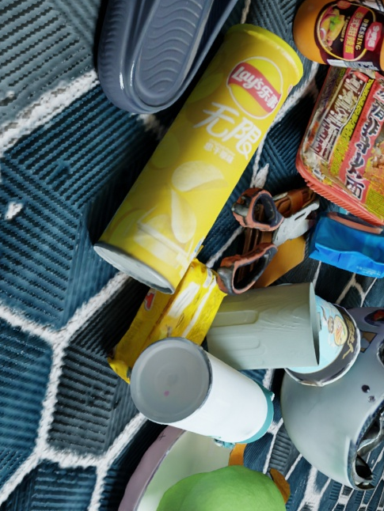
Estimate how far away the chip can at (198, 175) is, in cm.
56.7
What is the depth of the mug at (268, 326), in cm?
74.2
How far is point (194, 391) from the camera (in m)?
0.62
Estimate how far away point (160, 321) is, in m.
0.62
